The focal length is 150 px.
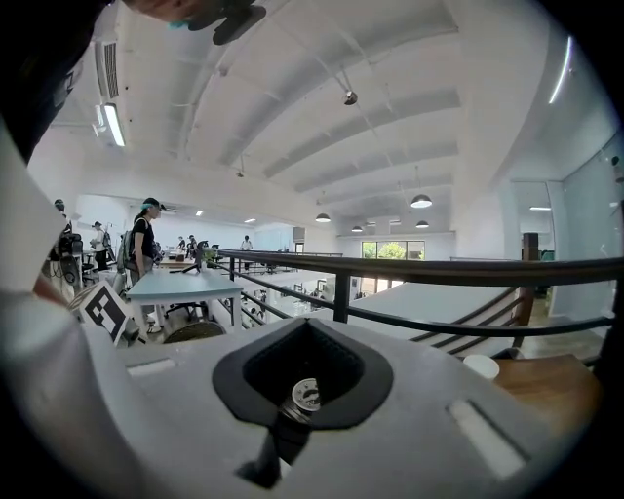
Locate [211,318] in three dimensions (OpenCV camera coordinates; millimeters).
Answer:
(-1397, 1022, 1737)

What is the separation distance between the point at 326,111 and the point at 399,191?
340.9 centimetres

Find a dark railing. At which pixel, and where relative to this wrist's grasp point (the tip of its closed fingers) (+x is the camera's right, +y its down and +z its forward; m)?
(420, 273), offset (0.386, 0.039, 0.321)

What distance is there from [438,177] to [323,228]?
4.482m

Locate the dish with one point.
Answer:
(480, 366)

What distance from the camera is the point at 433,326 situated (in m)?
0.396

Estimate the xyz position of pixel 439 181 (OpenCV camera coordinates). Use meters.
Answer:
(3.966, -1.981, 3.413)

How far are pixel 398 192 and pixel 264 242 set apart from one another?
16.990ft

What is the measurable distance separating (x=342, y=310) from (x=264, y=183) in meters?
4.992

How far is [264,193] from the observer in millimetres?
4689

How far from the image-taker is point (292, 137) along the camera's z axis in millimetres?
3010

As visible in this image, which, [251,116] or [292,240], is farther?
[292,240]

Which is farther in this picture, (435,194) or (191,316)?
(435,194)

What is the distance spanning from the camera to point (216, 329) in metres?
0.595

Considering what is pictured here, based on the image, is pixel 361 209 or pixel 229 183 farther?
pixel 361 209

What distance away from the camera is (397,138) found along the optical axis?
2.608 m

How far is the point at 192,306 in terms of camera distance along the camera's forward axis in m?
1.887

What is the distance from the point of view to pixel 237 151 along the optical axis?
3189 millimetres

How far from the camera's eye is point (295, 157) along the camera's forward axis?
3623mm
